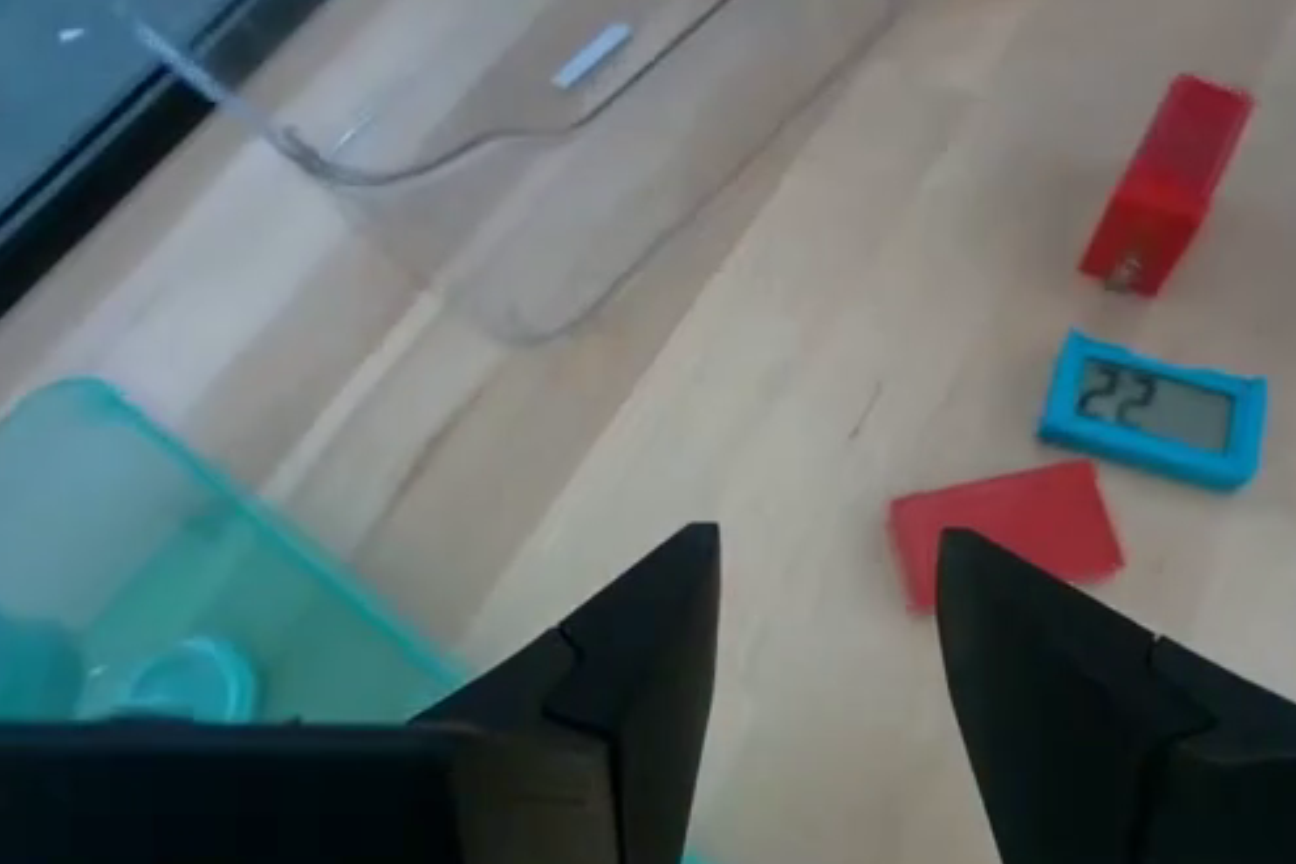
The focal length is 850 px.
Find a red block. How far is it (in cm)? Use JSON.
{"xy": [1161, 197], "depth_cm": 25.9}
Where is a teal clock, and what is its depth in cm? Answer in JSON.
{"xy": [1166, 417], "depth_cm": 26.4}
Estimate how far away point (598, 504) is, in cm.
28.1
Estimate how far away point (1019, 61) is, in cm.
34.1
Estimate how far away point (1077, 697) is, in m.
0.068
